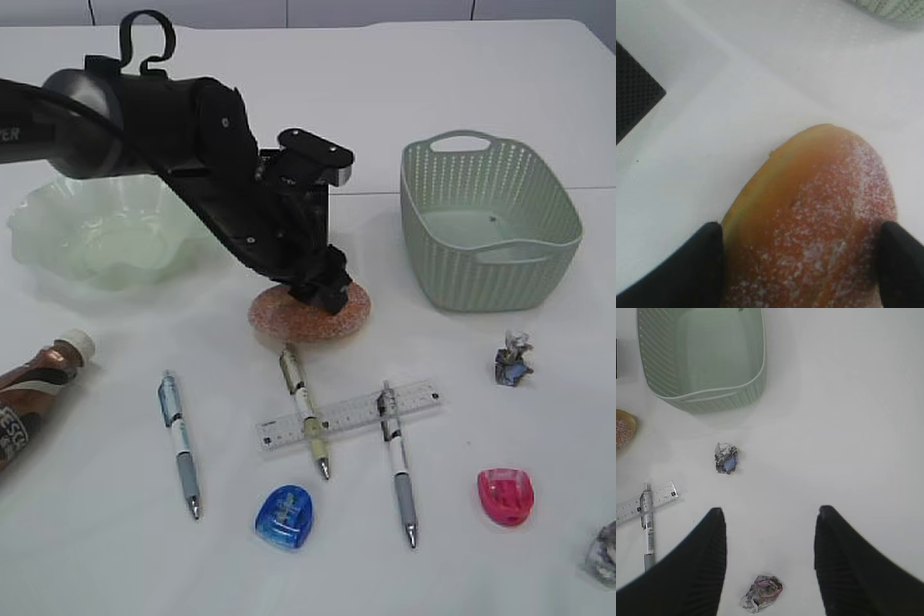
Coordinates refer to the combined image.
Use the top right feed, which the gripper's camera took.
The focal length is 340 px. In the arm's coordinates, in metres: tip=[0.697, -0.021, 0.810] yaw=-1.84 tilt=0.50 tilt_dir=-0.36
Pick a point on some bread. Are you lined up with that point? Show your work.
Bread: pixel (815, 224)
Going straight down, the gripper lands at: (801, 248)
Gap right in the picture ≈ 0.004 m
Gap up in the picture ≈ 0.009 m
Picture right, in the arm's axes = (cos(yaw), sin(yaw)) = (cos(-1.84), sin(-1.84)) = (-0.266, -0.964)
Picture up, in the arm's axes = (-sin(yaw), cos(yaw)) = (0.964, -0.266)
Move = gap right × picture right + gap up × picture up = 0.004 × (-0.266, -0.964) + 0.009 × (0.964, -0.266) = (0.008, -0.006) m
New position = tip + move = (0.697, -0.021) + (0.008, -0.006) = (0.705, -0.027) m
Length of the move = √(0.008² + (-0.006)²) = 0.010 m
Lined up (within 0.02 m)? 0.010 < 0.02, so yes
